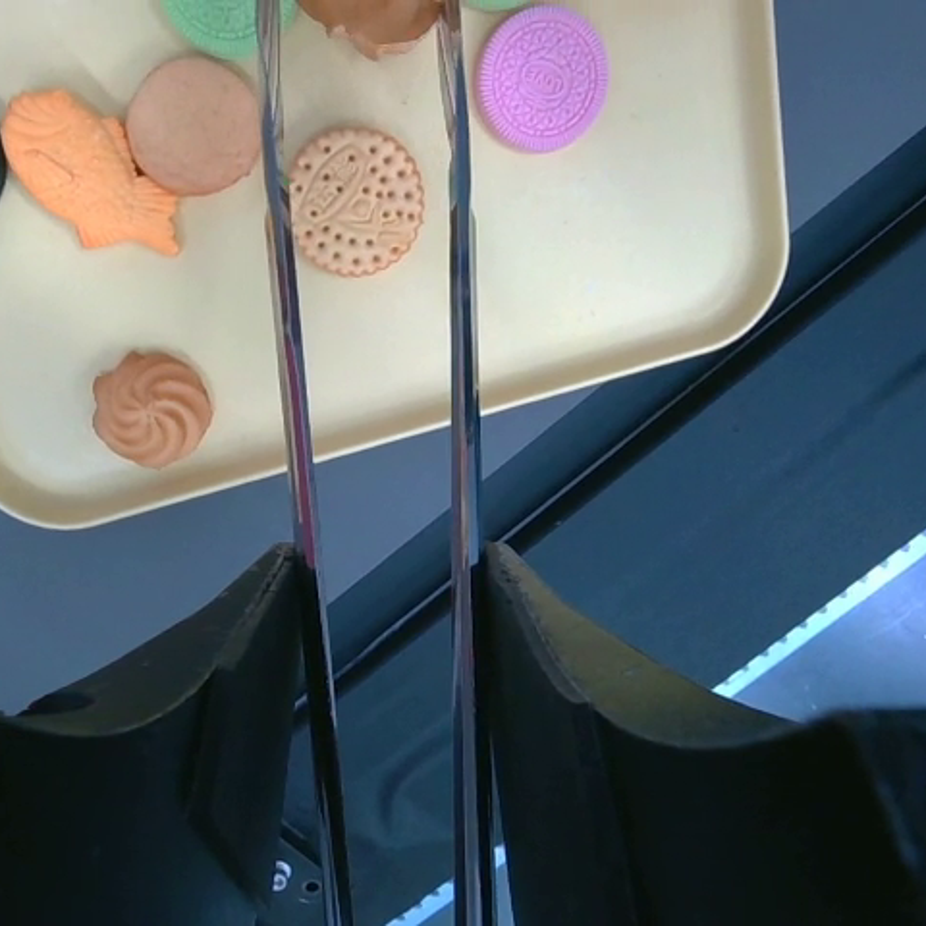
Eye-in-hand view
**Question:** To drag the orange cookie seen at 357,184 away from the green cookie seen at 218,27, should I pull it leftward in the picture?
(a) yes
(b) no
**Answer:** b

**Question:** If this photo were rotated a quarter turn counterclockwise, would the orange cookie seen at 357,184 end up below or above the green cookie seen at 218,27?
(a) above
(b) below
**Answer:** a

